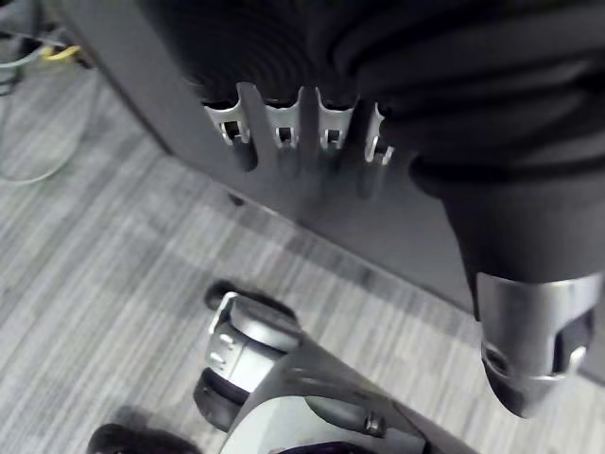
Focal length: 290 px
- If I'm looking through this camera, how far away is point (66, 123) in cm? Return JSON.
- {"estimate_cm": 60.1}
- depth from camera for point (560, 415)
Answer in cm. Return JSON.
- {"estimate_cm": 66.2}
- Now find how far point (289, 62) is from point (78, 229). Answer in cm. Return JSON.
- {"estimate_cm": 68.1}
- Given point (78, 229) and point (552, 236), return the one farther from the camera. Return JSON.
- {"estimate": "point (78, 229)"}
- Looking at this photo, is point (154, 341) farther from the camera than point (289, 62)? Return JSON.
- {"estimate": true}
